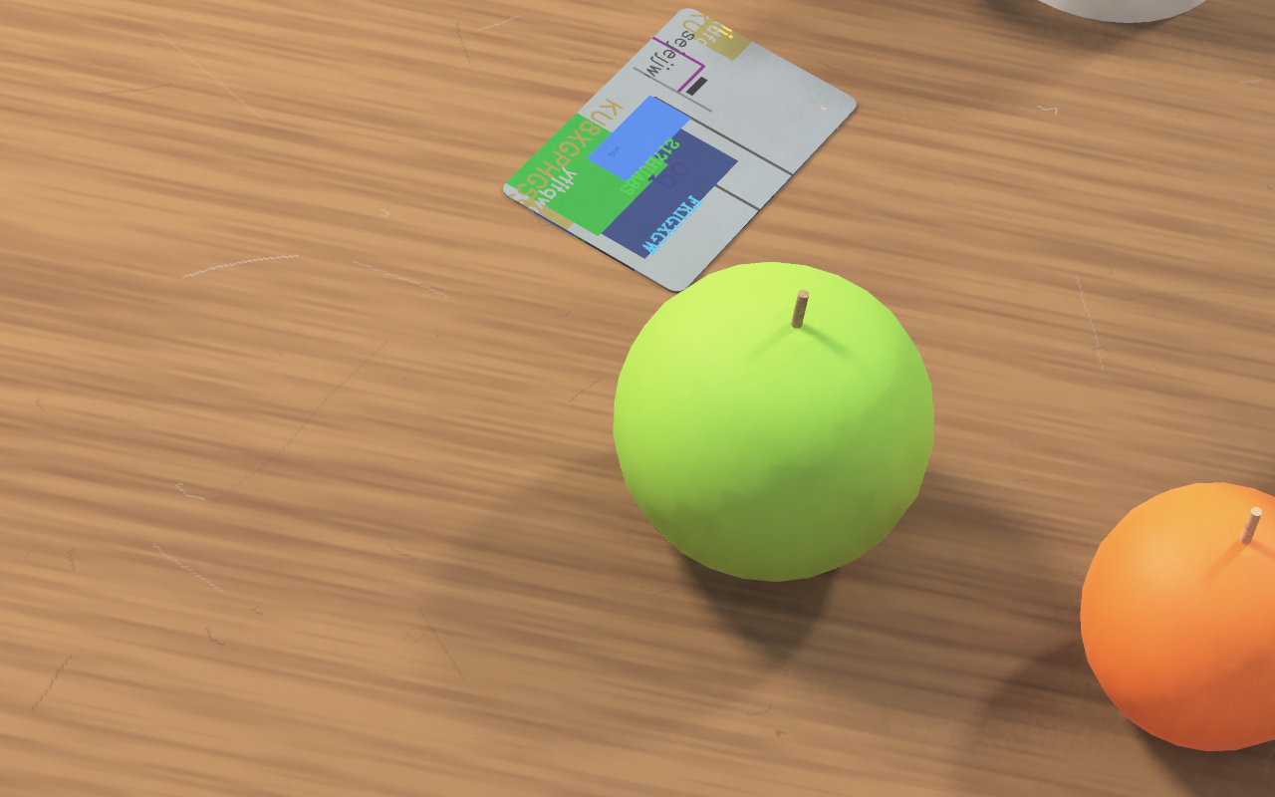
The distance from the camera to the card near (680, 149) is 100.4 cm.
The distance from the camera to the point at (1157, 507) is 88.5 cm.
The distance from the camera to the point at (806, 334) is 88.0 cm.
